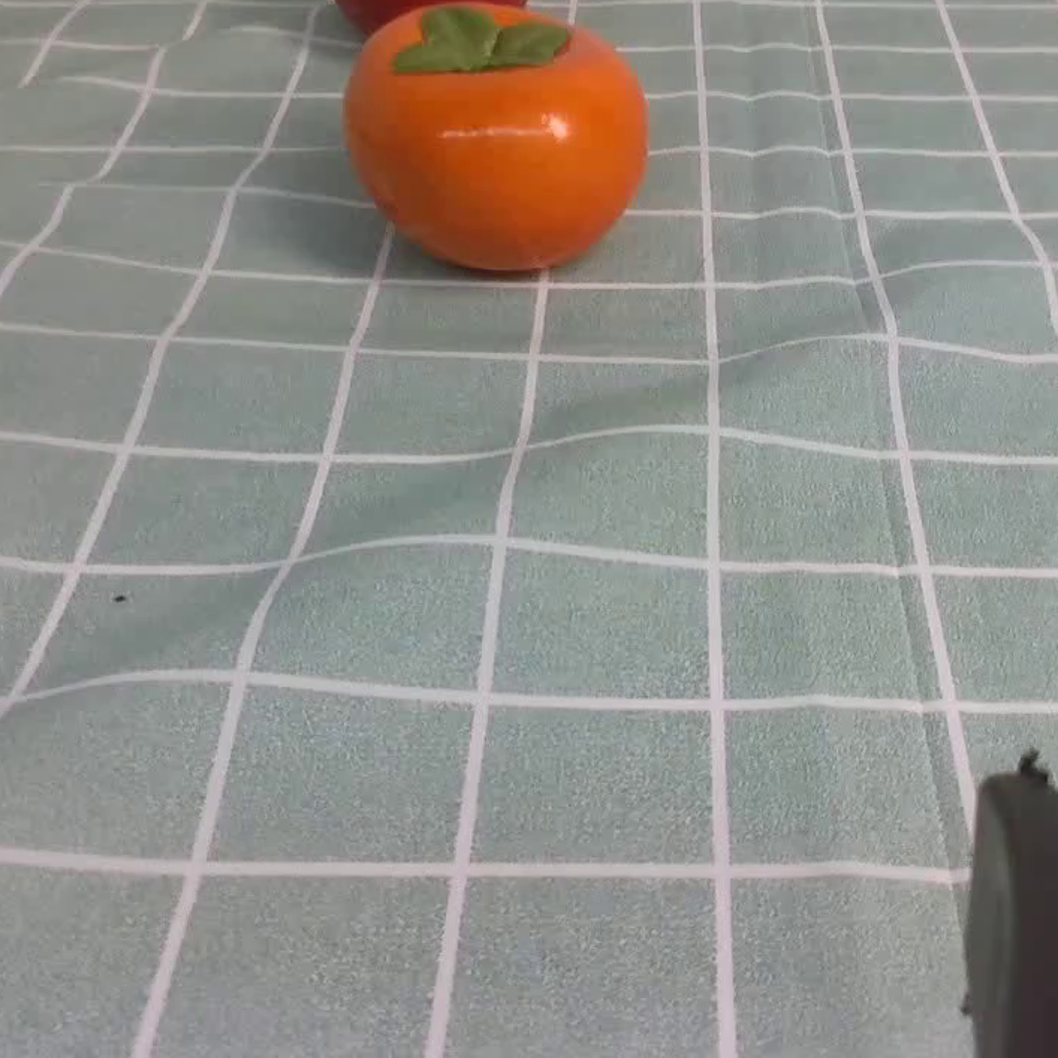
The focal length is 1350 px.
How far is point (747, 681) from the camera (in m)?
0.277
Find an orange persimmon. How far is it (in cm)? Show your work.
Location: (494, 130)
Edge pixels: (354, 66), (633, 199)
Size in pixels = sqrt((633 - 354)**2 + (199 - 66)**2) = 309 px
Real size ~ 8.3 cm
Distance from the camera = focal length * real size / size in pixels = 1350 * 8.3 / 309 = 36.3 cm
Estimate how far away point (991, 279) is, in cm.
37.7
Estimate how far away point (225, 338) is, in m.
0.362
